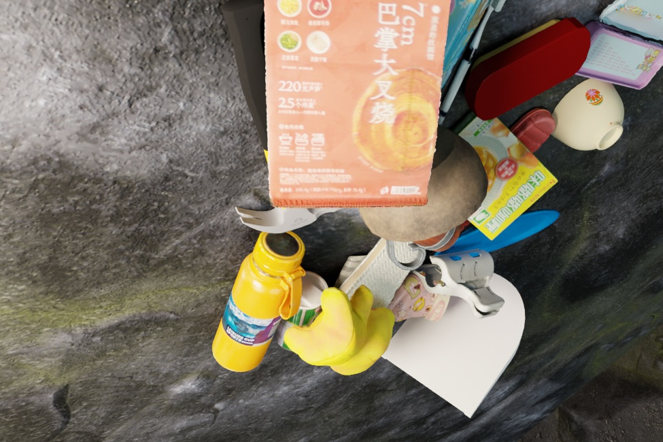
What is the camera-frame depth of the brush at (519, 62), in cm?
78.4
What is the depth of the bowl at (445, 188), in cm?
75.2
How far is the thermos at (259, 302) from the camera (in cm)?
84.2
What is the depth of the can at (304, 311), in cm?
92.7
